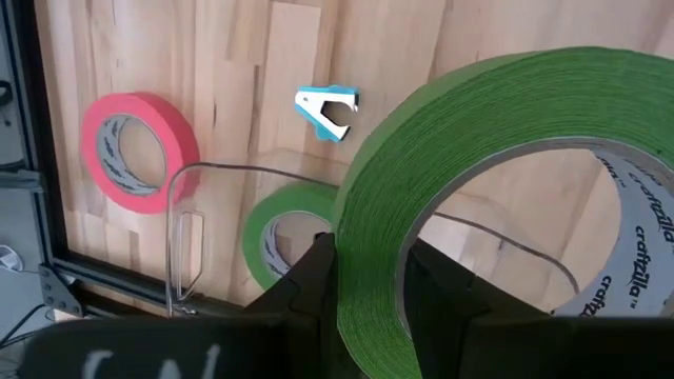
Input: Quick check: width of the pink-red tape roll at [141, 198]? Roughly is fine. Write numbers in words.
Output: eleven centimetres
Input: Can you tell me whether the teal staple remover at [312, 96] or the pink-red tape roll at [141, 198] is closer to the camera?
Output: the teal staple remover
